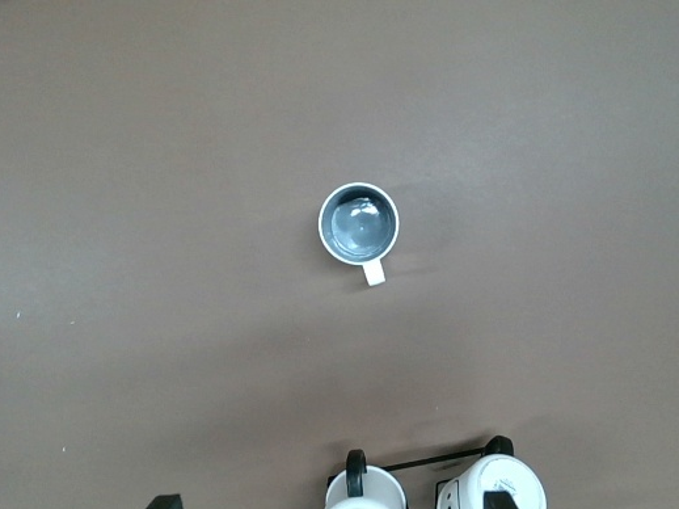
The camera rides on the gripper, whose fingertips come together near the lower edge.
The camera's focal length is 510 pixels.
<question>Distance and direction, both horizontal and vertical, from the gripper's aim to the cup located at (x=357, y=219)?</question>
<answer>The sideways and vertical offset from the gripper's axis to the cup located at (x=357, y=219) is 0.3 cm right and 12.1 cm up.</answer>
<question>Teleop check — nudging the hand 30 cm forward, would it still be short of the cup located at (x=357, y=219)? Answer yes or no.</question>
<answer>yes</answer>
